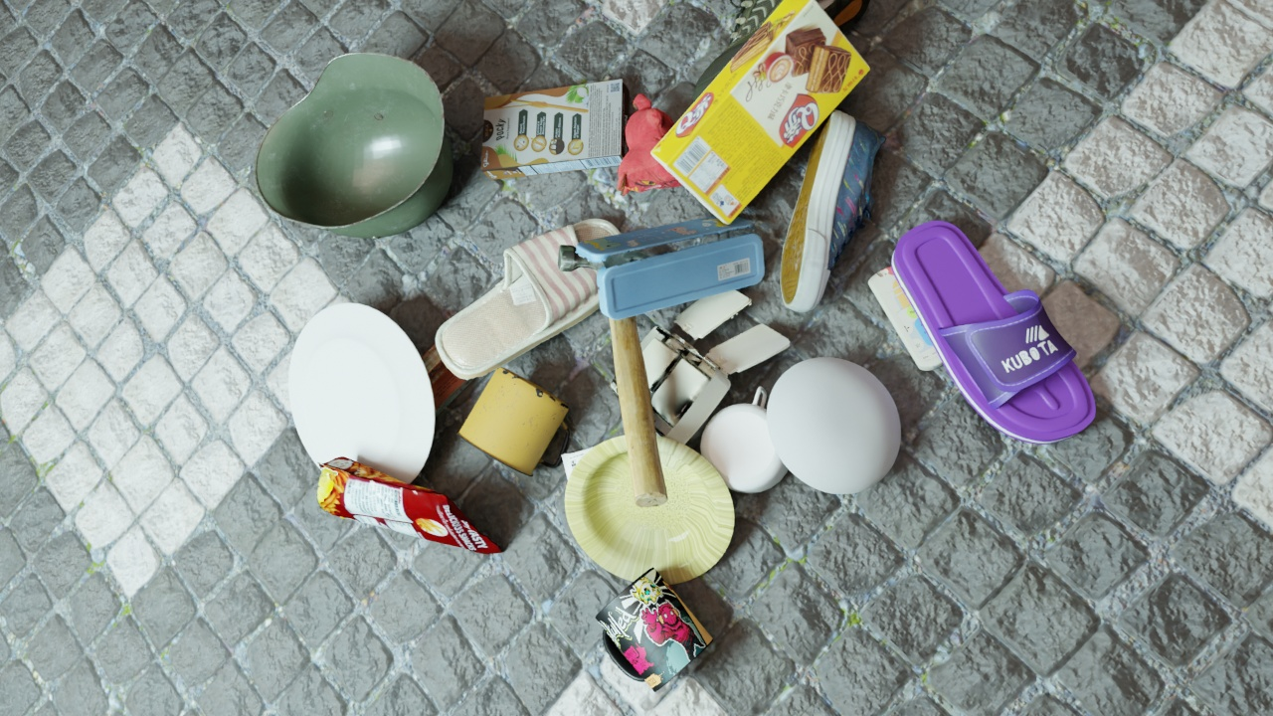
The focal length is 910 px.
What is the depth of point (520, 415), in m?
1.012
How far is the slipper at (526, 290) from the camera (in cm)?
107.5
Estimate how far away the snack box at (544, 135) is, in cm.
115.7
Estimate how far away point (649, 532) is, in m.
0.978
